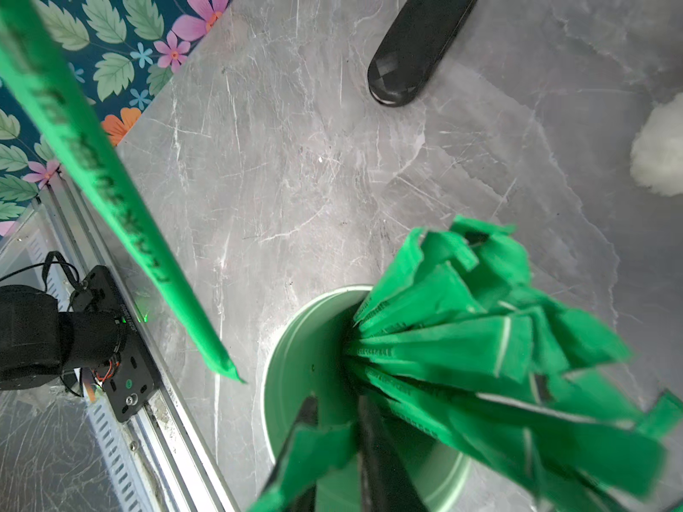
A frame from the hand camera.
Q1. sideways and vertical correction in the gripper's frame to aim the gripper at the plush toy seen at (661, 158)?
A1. right: 239 mm, then up: 50 mm

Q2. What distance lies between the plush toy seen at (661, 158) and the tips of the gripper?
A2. 287 mm

